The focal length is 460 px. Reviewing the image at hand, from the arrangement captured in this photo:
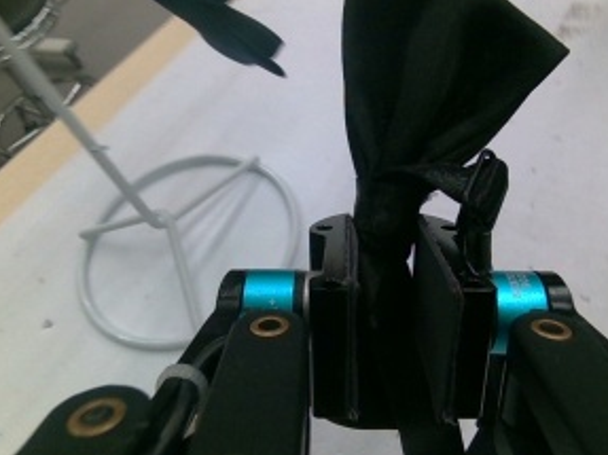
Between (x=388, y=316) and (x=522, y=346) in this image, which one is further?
(x=388, y=316)

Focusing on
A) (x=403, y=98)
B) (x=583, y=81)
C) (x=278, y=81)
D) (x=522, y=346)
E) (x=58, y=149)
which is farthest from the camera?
(x=58, y=149)

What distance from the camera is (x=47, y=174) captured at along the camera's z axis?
1.222 ft

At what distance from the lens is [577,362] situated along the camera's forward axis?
58 mm

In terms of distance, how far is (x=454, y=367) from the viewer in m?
0.07

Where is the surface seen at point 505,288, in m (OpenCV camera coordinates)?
(0.034, 0.010, 0.075)

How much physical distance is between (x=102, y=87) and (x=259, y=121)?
179mm

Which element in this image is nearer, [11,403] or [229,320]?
[229,320]

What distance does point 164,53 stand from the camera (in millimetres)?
426

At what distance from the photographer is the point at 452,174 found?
0.08 meters

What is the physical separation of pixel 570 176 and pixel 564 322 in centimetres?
23.4

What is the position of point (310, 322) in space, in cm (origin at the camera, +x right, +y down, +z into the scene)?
(0.1, 1.7, 8.1)

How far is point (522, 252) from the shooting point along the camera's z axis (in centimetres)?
24.2

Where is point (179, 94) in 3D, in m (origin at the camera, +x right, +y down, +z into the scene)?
(-0.098, -0.106, 0.374)

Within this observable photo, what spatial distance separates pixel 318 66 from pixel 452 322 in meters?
0.32

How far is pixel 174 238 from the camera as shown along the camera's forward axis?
275 millimetres

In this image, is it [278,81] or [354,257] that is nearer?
[354,257]

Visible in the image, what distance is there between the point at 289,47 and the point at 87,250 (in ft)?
0.73

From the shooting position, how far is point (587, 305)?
0.716 feet

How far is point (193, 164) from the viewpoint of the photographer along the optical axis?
32.4cm

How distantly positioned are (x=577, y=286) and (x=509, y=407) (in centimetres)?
18.9

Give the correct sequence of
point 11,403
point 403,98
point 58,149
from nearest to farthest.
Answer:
point 403,98, point 11,403, point 58,149

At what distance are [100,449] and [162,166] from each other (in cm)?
28.6
